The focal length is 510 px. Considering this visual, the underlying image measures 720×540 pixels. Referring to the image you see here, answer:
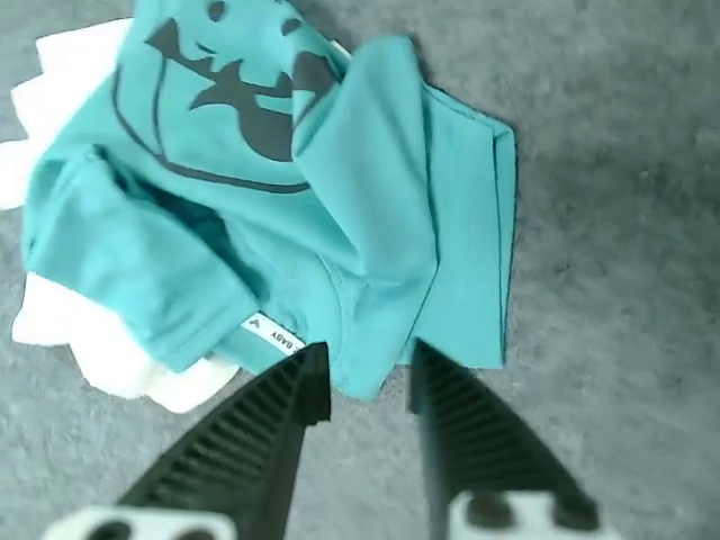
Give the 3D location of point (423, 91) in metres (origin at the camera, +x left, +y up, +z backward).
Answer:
(-0.029, 0.082, -0.231)

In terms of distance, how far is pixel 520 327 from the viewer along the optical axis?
23.0 cm

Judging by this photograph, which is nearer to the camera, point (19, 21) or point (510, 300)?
point (510, 300)

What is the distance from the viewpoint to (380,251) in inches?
8.58

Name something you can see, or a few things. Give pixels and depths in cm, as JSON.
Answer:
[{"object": "white shirt", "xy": [68, 326], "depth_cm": 25.5}, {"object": "teal shirt", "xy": [339, 203], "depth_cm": 21.0}]

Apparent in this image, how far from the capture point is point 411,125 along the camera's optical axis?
223 mm

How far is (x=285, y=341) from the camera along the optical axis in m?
0.255

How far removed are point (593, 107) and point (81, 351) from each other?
10.34 inches

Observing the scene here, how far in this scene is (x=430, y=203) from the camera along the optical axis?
234mm

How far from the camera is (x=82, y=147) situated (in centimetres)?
20.6

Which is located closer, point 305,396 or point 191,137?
point 305,396

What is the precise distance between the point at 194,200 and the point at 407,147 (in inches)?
3.72

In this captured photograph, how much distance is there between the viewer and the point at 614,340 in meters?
0.219

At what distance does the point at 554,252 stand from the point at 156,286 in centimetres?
17.7

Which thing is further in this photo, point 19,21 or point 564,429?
point 19,21

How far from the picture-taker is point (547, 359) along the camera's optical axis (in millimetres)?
227

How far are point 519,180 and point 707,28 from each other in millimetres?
92

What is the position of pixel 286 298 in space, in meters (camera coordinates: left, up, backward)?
(0.036, -0.013, -0.248)
